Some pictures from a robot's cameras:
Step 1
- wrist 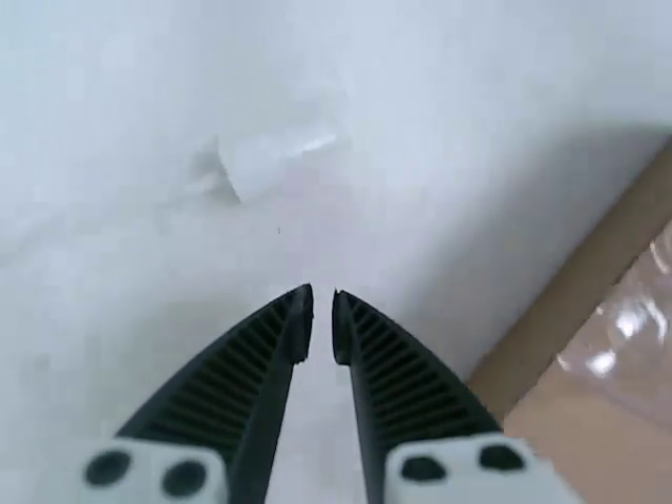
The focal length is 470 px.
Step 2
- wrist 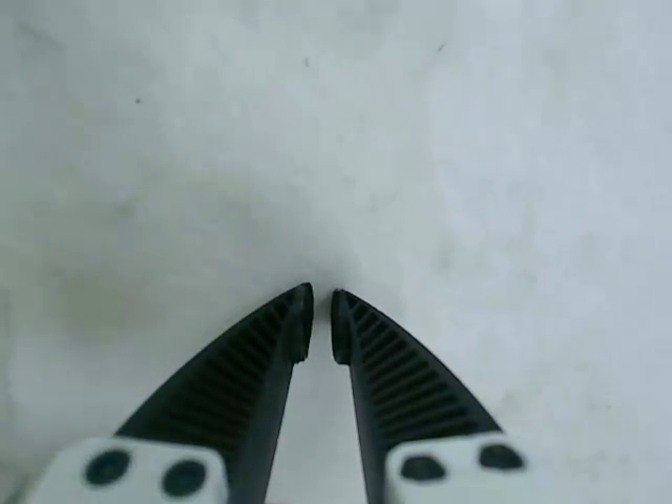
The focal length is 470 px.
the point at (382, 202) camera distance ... 5 inches
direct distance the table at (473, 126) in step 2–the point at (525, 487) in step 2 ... 4 inches
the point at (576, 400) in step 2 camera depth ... 6 inches
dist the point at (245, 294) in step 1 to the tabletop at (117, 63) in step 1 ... 4 inches
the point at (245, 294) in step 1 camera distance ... 7 inches
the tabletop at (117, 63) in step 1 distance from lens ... 8 inches
